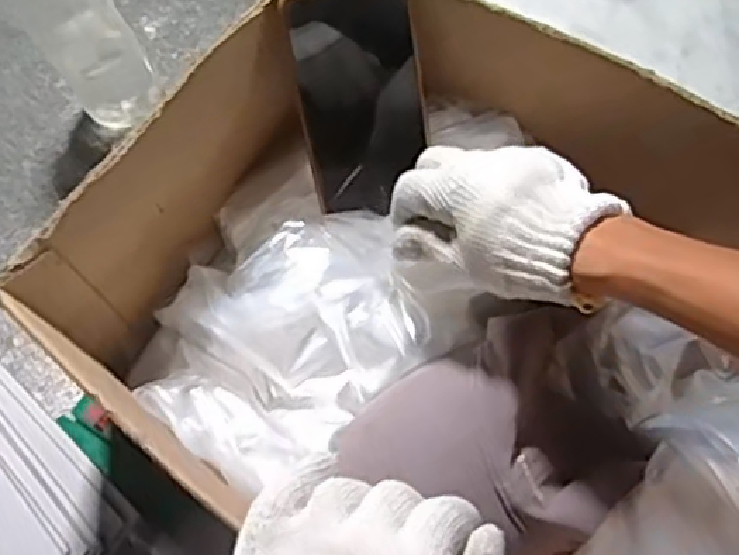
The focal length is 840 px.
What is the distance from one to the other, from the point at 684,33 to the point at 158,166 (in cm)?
47.0

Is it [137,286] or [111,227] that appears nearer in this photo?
[111,227]

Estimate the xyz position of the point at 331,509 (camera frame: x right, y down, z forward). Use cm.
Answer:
(-1.5, 9.3, 35.7)

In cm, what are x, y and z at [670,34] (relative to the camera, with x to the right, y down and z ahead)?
(25.7, -20.7, 69.0)

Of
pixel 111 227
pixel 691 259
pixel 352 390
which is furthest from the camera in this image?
pixel 352 390

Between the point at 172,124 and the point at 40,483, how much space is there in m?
0.262

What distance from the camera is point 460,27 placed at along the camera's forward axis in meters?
0.478

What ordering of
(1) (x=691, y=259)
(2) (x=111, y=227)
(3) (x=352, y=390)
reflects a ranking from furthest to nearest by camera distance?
(3) (x=352, y=390)
(2) (x=111, y=227)
(1) (x=691, y=259)

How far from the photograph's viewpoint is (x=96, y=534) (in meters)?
0.551

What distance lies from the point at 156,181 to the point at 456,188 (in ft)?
0.558

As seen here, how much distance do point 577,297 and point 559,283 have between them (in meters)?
0.012

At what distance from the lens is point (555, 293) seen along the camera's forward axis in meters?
0.428

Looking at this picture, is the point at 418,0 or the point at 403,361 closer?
the point at 418,0

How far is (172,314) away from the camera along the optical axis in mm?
545

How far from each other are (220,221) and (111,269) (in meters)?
0.092

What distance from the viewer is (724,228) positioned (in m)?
0.482

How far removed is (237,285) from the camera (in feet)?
1.777

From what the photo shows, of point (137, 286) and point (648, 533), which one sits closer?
point (648, 533)

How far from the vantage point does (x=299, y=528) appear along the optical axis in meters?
0.352

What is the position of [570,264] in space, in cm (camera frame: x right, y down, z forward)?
(10.0, -0.8, 41.7)

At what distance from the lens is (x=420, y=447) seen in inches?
18.84

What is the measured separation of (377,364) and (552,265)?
15.5 centimetres

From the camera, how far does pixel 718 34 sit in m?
0.688
